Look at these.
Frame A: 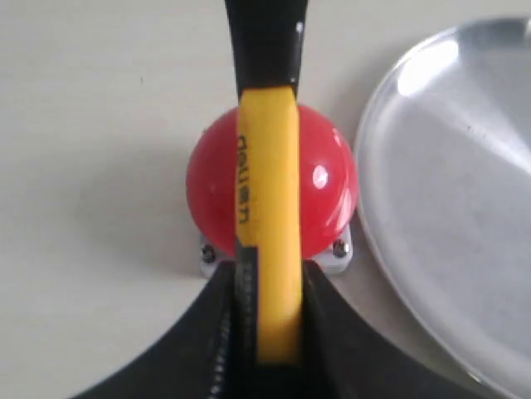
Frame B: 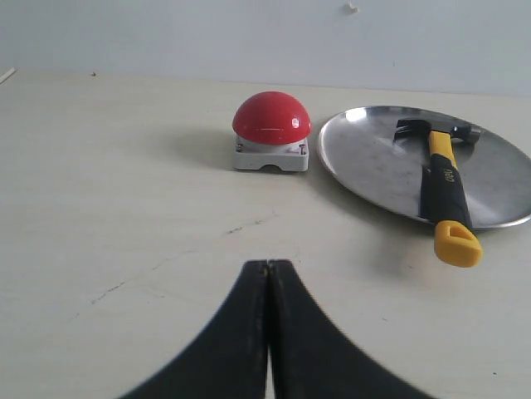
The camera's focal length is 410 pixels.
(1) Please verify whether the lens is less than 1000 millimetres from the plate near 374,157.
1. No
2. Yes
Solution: 2.
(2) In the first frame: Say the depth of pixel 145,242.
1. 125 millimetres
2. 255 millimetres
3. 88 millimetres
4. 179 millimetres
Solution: 2.
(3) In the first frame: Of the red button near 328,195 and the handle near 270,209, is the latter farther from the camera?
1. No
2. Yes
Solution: 1.
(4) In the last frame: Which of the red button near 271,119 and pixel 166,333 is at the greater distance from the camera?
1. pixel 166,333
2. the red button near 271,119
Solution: 2.
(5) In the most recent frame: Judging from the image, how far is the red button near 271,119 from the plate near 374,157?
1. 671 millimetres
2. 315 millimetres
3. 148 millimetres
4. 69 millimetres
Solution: 3.
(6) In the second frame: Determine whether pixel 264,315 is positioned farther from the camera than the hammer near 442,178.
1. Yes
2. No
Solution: 2.
